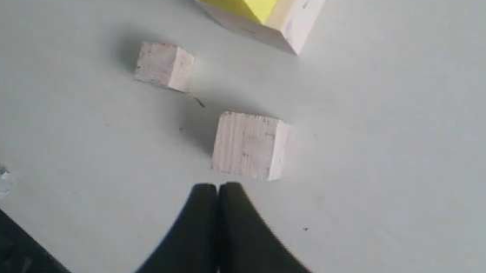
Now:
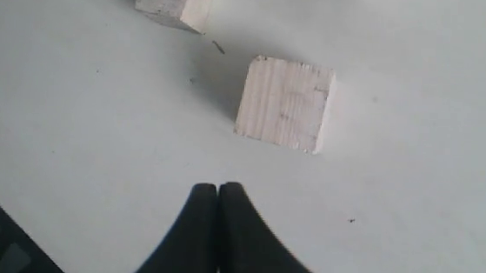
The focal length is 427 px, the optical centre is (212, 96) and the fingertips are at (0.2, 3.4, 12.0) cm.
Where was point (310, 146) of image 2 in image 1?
[265, 175]
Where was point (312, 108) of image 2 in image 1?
[265, 147]
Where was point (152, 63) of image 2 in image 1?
[149, 118]
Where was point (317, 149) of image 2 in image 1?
[271, 177]
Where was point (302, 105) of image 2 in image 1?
[258, 146]
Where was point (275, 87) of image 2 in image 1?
[238, 134]
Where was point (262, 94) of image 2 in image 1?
[229, 139]
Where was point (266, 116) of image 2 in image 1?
[233, 155]
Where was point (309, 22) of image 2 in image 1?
[266, 81]
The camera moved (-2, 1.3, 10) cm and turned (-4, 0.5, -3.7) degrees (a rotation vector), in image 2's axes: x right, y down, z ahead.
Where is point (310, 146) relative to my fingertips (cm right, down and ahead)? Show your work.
Match in image 1: (265, 175)
Lens distortion: small
Without the rotation = (265, 175) rotated by (4, -0.5, 3.7) degrees = (256, 148)
Disparity in x = 256 - 310 = -54 px
Pixels from centre = 256 - 212 = 44 px
Depth = (focal length · move right - pixels from centre · move ahead) / disparity = (427 · (-2) - 44 · 10) / (-54) = (-854 - 440) / (-54) = -1294 / (-54) = 24.0 cm
Right of the camera = (x - centre x) · depth / focal length = (310 - 212) · 24.0 / 427 = 5.5 cm
Down from the camera = (y - centre y) · depth / focal length = (146 - 96) · 24.0 / 427 = 2.8 cm
Offset = (right, down, depth) - fingertips = (5.5, 2.8, 24.0) - (0.2, 3.4, 12.0) = (5.3, -0.6, 12.0) cm
Is that point where the fingertips would close? no
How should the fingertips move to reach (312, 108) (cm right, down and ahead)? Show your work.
Match in image 1: (265, 147)
Lens distortion: small
Without the rotation = (265, 147) rotated by (4, -0.5, 3.7) degrees = (258, 120)
Disparity in x = 258 - 312 = -54 px
Pixels from centre = 258 - 212 = 46 px
Depth = (focal length · move right - pixels from centre · move ahead) / disparity = (427 · (-2) - 46 · 10) / (-54) = (-854 - 460) / (-54) = -1314 / (-54) = 24.3 cm
Right of the camera = (x - centre x) · depth / focal length = (312 - 212) · 24.3 / 427 = 5.7 cm
Down from the camera = (y - centre y) · depth / focal length = (108 - 96) · 24.3 / 427 = 0.7 cm
Offset = (right, down, depth) - fingertips = (5.7, 0.7, 24.3) - (0.2, 3.4, 12.0) = (5.5, -2.7, 12.3) cm
Is that point where the fingertips would close? no
